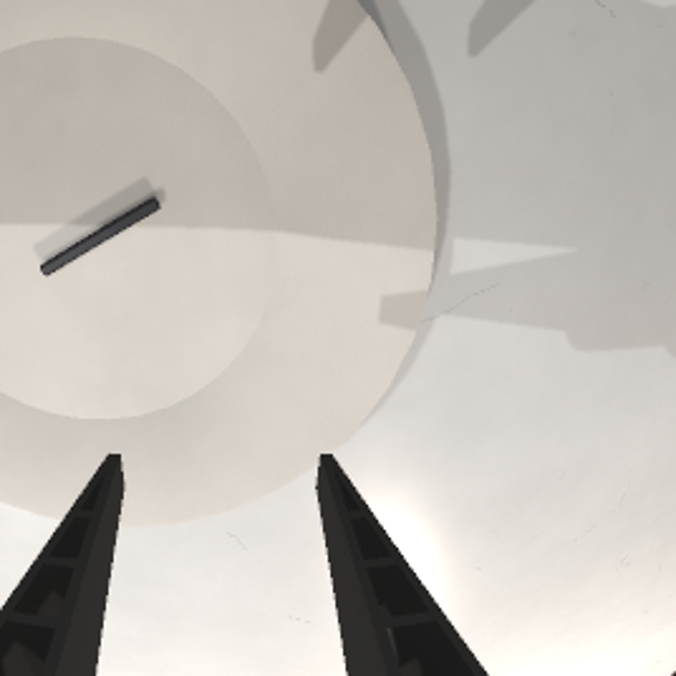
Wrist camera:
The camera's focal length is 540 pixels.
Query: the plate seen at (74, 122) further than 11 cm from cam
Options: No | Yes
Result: Yes
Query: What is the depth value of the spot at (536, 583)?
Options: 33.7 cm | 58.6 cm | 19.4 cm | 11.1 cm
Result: 33.7 cm
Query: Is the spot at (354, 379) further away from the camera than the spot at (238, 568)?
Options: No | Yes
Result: No
